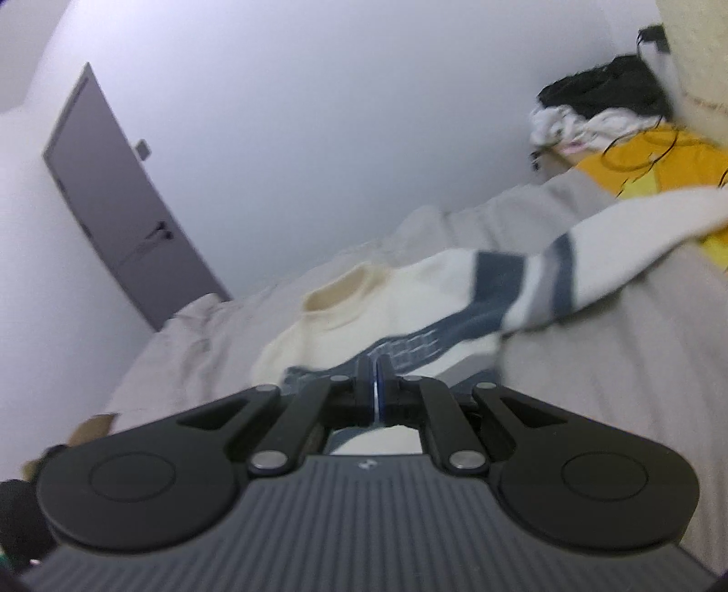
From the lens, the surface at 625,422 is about 0.241 metres away.
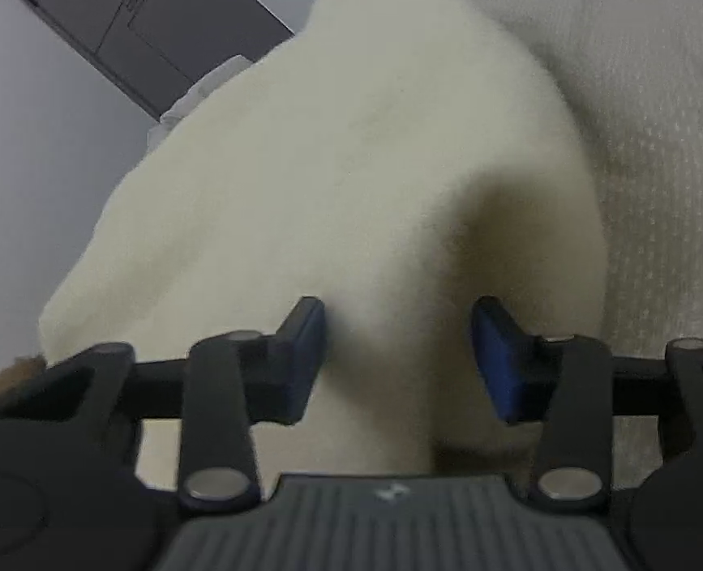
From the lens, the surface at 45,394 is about 0.083 metres away.
